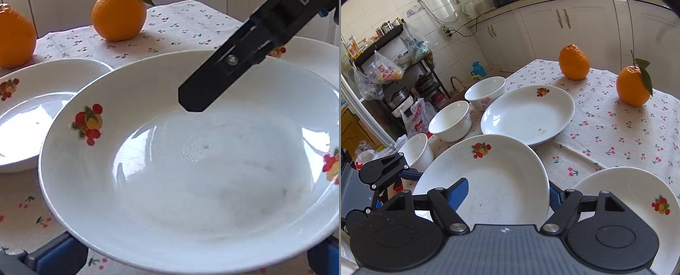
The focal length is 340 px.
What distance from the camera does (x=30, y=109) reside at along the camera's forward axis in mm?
355

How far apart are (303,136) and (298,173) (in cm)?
2.7

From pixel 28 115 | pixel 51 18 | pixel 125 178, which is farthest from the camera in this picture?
pixel 51 18

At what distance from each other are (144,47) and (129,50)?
2.2cm

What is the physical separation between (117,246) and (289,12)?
0.387ft

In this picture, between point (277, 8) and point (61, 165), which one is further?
point (61, 165)

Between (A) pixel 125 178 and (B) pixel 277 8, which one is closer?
(B) pixel 277 8

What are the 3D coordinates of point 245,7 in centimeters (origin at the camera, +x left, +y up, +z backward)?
(-28.4, 50.2, -121.8)

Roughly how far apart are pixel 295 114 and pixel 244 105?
0.035 metres

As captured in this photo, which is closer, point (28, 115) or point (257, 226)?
point (257, 226)

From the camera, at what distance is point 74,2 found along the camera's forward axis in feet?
3.448

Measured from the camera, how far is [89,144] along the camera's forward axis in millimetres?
195

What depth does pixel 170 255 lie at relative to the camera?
132 mm

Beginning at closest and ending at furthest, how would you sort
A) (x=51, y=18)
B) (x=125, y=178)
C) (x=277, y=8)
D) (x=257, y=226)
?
(x=277, y=8)
(x=257, y=226)
(x=125, y=178)
(x=51, y=18)

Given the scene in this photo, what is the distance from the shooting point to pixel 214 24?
517mm

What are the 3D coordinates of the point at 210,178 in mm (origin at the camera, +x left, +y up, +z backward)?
(-22, -22, -181)

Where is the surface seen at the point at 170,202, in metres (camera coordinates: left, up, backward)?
(0.000, -0.033, -0.171)

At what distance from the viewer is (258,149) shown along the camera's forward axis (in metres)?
0.193

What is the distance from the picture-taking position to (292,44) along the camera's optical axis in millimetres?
376

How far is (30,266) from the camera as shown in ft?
0.306

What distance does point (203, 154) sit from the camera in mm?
196

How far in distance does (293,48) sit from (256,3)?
882 mm

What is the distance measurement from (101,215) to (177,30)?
403mm
